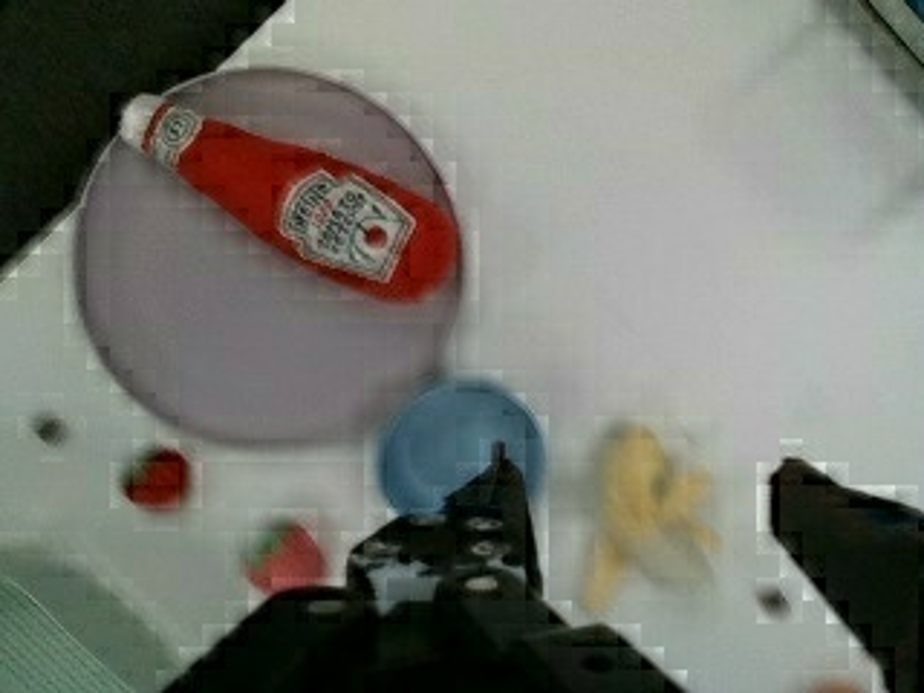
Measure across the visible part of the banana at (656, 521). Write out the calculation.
Physical span ≈ 8.3 cm
Edge pixels: (593, 516), (711, 526)
Span in pixels = √((711 - 593)² + (526 - 516)²) = 118 px
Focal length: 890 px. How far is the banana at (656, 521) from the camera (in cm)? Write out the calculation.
Depth = focal length × physical span / span in pixels = 890 × 8.3 / 118 = 62.6 cm
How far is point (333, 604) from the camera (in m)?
0.103
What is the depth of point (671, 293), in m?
0.621
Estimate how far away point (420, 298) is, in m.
0.597
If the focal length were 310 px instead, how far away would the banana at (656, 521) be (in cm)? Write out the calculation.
Depth = focal length × physical span / span in pixels = 310 × 8.3 / 118 = 21.8 cm
